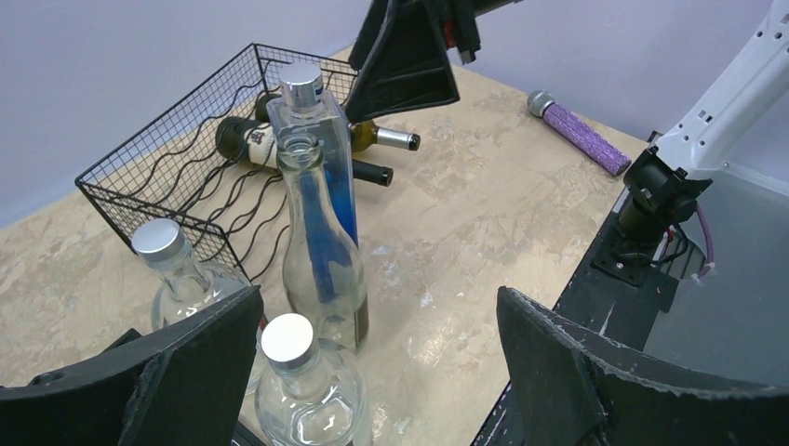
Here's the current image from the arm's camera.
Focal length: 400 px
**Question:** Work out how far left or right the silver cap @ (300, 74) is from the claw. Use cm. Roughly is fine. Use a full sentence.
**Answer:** The sideways correction needed to align the end effector with the silver cap @ (300, 74) is 7 cm to the left.

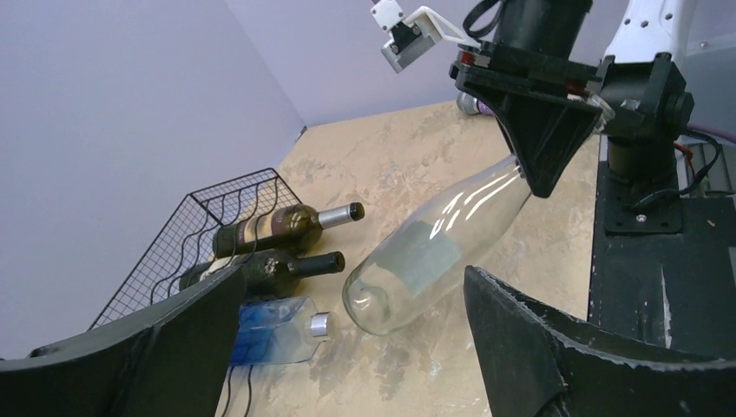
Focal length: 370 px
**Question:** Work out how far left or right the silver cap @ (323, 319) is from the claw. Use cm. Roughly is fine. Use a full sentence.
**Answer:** The sideways correction needed to align the end effector with the silver cap @ (323, 319) is 5 cm to the left.

